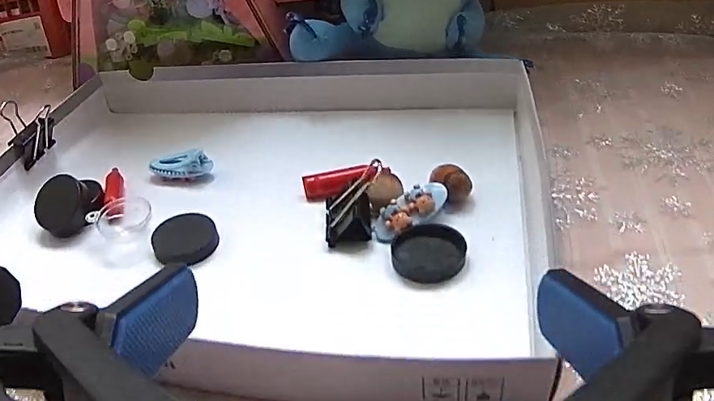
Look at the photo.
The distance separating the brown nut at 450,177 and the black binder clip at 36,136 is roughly 25.0 centimetres.
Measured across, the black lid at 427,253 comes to 3.2 centimetres.
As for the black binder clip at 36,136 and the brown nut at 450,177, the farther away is the black binder clip.
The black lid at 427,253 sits 25.7 centimetres from the camera.
